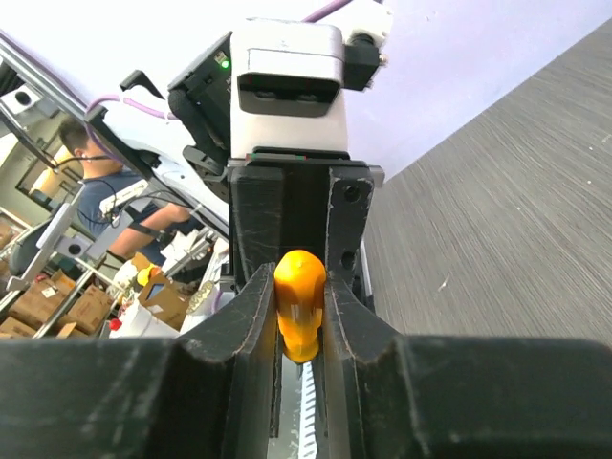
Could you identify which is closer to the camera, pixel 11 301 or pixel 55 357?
pixel 55 357

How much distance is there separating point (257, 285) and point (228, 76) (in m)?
0.146

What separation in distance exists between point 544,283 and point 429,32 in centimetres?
46.9

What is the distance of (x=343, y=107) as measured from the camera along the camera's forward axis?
17.9 centimetres

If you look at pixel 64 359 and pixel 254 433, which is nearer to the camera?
pixel 64 359

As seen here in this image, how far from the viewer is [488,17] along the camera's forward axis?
60.8 cm

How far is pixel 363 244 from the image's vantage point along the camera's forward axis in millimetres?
629

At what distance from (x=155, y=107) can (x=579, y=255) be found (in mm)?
454

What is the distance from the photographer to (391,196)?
66.7 cm

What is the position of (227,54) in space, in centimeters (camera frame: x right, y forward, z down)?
(-4.5, 21.0, -9.9)

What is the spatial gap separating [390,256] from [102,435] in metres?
0.546

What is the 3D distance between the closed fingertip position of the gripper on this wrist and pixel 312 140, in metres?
0.071

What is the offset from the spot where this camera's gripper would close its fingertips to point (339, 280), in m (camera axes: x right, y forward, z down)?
(0.014, -0.026, -0.001)

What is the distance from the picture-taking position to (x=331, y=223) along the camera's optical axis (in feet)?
0.577

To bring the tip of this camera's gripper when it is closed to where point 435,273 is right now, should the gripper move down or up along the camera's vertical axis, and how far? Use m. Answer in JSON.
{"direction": "down", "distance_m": 0.038}

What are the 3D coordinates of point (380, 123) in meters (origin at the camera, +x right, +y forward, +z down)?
(0.140, 0.718, -0.202)

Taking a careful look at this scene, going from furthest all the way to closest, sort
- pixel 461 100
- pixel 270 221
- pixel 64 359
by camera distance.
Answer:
pixel 461 100, pixel 270 221, pixel 64 359

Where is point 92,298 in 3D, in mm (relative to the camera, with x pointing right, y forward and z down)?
(-1730, 2985, 560)

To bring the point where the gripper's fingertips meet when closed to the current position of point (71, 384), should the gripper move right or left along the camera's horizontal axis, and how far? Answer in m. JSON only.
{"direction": "left", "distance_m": 0.017}

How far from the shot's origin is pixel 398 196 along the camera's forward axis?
25.61 inches

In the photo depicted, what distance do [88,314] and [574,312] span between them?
3.304 m

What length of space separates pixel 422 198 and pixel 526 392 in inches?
23.20

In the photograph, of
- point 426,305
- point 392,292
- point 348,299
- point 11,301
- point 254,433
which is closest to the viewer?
point 254,433

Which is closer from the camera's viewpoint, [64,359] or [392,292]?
[64,359]

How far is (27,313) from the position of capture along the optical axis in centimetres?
279.6

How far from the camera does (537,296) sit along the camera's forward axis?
352 millimetres

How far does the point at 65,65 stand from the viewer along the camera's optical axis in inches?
24.99
